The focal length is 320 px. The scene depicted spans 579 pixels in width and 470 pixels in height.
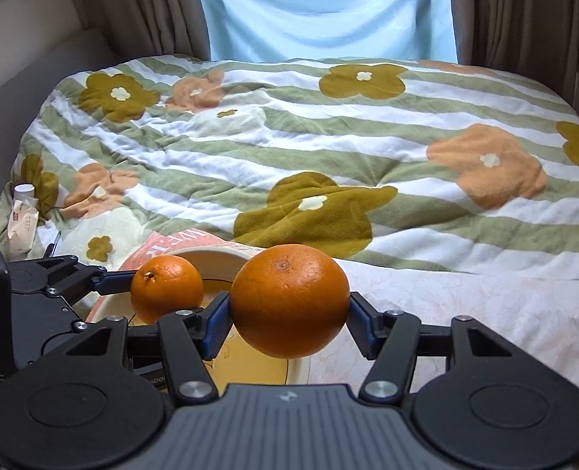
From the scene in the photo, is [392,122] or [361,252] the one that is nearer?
[361,252]

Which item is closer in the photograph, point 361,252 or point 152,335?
point 152,335

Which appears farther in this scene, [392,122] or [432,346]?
[392,122]

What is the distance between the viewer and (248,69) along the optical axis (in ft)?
3.279

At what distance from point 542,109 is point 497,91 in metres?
0.162

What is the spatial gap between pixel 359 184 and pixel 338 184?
0.143ft

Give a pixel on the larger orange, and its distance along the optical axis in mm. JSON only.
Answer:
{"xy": [289, 299], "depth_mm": 115}

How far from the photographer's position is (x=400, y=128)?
0.699m

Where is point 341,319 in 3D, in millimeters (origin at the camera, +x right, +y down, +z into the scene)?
(21, 34, 122)

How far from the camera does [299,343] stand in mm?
116

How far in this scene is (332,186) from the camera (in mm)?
619

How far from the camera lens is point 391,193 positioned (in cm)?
55.9

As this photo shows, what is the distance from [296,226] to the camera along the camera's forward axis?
55.3cm

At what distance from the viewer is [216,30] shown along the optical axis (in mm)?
1265

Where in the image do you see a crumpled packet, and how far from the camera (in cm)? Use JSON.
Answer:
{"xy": [22, 227], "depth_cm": 65.3}

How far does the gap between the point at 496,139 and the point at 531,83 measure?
0.555 m

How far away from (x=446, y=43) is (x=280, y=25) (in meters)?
0.745

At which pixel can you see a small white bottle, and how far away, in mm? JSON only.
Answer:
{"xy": [24, 193], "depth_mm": 708}

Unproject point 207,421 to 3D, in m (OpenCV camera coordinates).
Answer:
(-0.015, 0.034, 0.049)

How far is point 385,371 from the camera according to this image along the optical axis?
0.066m
